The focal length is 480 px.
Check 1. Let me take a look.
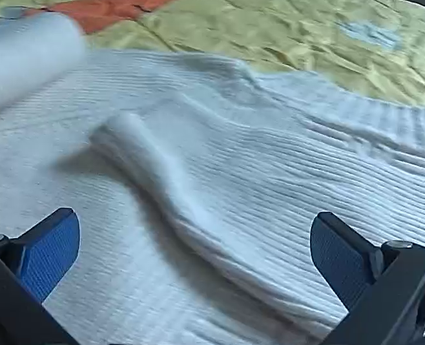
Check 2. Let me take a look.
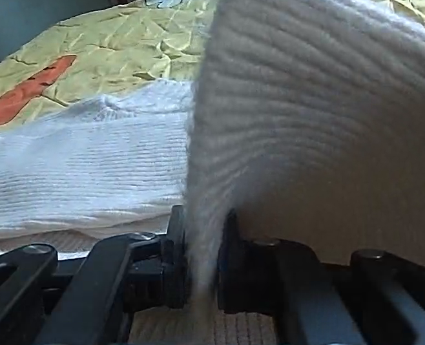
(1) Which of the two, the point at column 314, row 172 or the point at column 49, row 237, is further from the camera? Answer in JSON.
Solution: {"value": "point at column 49, row 237"}
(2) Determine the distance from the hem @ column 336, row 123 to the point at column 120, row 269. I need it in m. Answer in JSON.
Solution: {"value_m": 0.053}
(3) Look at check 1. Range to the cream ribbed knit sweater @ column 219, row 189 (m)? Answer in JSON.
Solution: {"value_m": 0.236}
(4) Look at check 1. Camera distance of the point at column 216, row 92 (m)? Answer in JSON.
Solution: {"value_m": 0.328}
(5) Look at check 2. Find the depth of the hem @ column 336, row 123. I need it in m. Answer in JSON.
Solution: {"value_m": 0.099}
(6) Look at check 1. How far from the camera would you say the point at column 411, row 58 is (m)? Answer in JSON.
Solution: {"value_m": 0.433}
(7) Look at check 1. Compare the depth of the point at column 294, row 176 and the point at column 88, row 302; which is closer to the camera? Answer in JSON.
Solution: {"value": "point at column 88, row 302"}
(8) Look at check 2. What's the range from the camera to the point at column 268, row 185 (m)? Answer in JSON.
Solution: {"value_m": 0.107}
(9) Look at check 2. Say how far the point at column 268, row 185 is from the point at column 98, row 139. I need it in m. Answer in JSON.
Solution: {"value_m": 0.295}
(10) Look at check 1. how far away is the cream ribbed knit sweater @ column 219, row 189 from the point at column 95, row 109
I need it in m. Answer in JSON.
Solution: {"value_m": 0.101}
